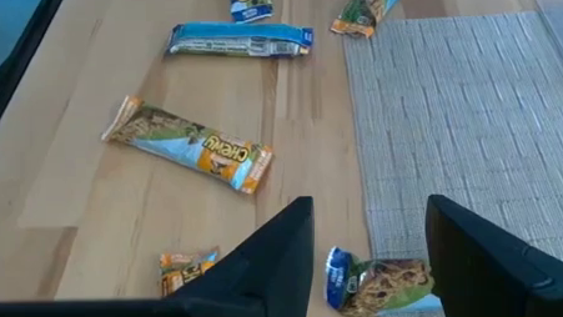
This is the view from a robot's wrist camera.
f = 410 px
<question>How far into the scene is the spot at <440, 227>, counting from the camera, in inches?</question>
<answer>About 3.5in.</answer>
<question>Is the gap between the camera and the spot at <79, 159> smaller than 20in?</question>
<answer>Yep.</answer>
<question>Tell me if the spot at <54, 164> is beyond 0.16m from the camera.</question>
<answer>Yep.</answer>
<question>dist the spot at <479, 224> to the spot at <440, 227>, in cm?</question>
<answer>About 1.0cm.</answer>
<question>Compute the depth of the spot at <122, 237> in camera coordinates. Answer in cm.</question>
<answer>About 29.6cm.</answer>
